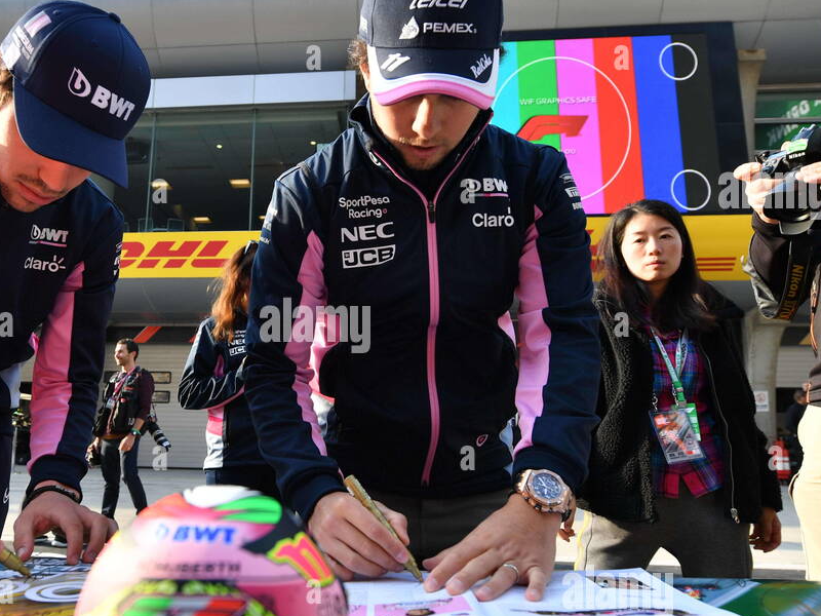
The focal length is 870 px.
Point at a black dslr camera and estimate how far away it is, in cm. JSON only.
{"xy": [803, 194], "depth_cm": 110.5}
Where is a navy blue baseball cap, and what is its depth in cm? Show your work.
Location: (76, 85)
Endpoints: (48, 2), (118, 185)
Size in the image = √((118 - 48)² + (185 - 2)²) = 196 px
Physical size ≈ 19.9 cm
Distance = focal length · physical size / size in the image = 870 · 19.9 / 196 = 88.3 cm
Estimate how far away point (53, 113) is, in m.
0.873
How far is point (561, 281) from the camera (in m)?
1.002
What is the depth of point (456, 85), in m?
0.854
